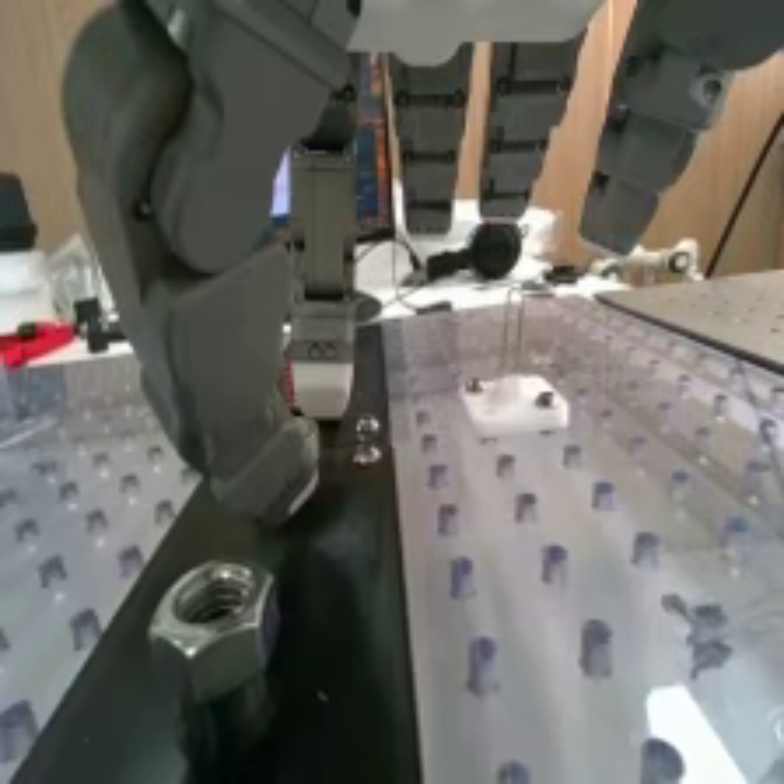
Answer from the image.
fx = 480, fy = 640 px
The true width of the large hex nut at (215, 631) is 2.0 centimeters.
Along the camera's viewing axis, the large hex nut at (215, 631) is 7.7 centimeters out.
